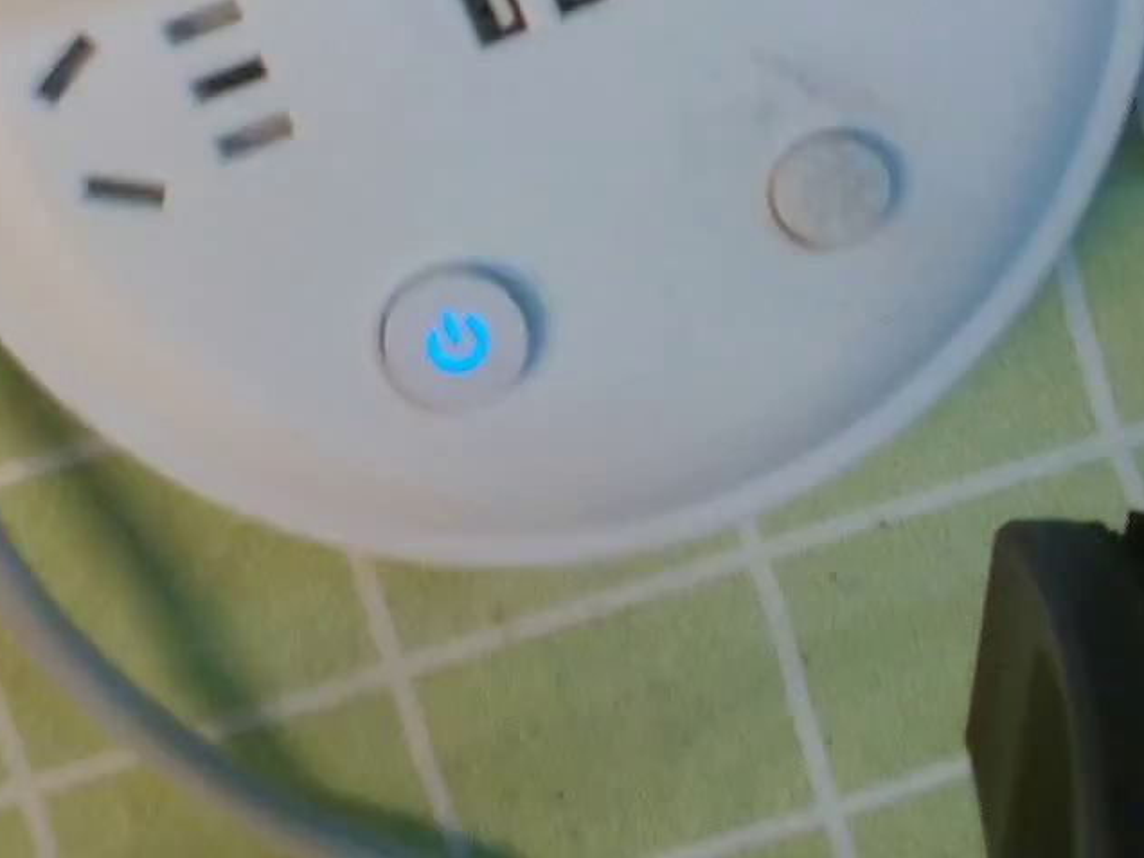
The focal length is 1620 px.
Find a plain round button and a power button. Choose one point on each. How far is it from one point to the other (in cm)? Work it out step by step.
Plain round button: pixel (833, 189), depth ≈ 17.0 cm
Power button: pixel (457, 340), depth ≈ 16.9 cm
Offset in the image plane ≈ 4.2 cm
Depth offset = 17.0 − 16.9 = 0.1 cm
Distance = √(offset in the image plane² + depth offset²) = √(4.2² + 0.1²) = 4.2 cm
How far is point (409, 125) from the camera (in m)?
0.17
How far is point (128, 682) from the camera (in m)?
0.20
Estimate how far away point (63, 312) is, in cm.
16.8
